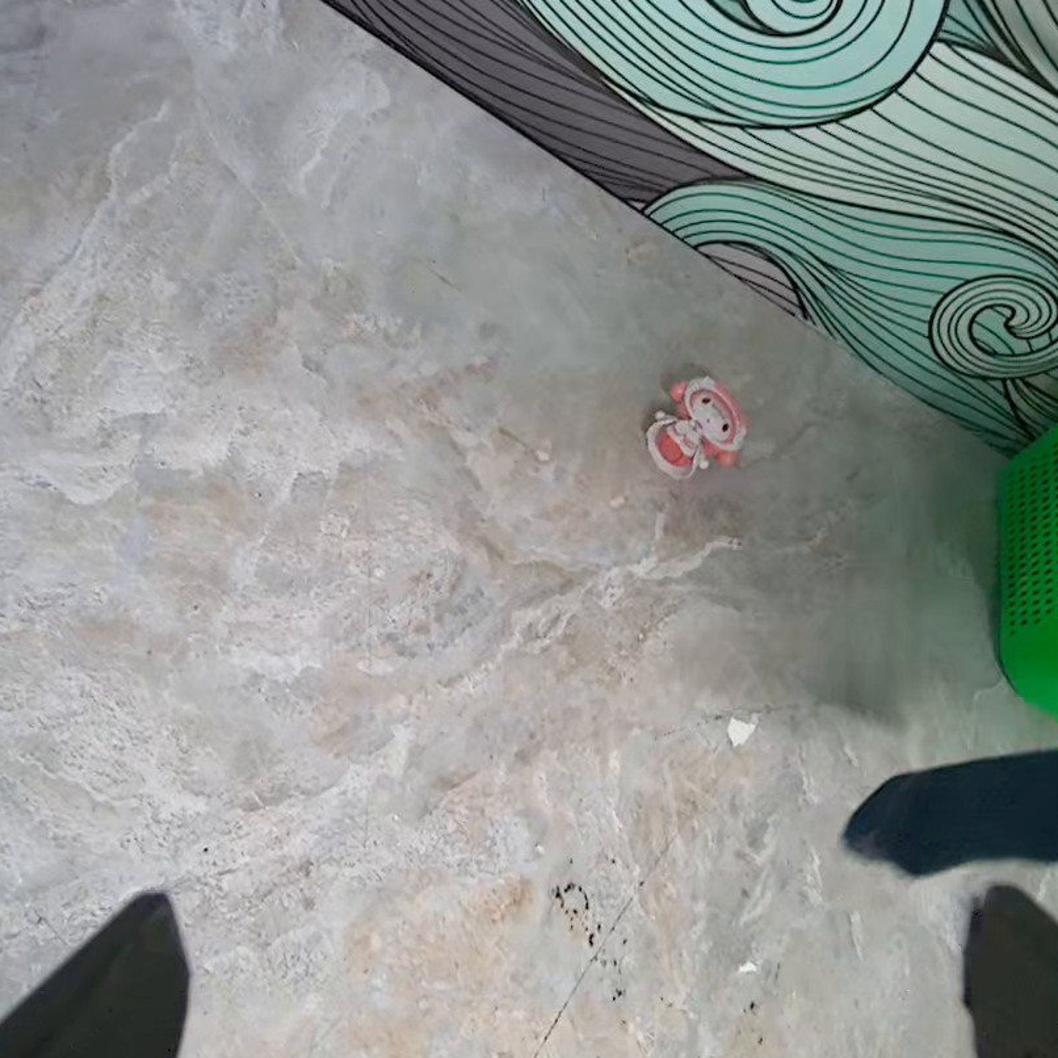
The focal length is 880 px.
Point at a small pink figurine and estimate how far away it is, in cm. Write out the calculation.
Pixel: (695, 439)
Edge pixels: (646, 439), (743, 414)
Span in the image = √((743 - 646)² + (439 - 414)²) = 100 px
Physical span ≈ 6.4 cm
Depth = focal length × physical span / span in the image = 880 × 6.4 / 100 = 56.3 cm
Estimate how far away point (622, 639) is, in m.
0.503
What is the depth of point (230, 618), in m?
0.407
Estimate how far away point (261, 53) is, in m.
0.538
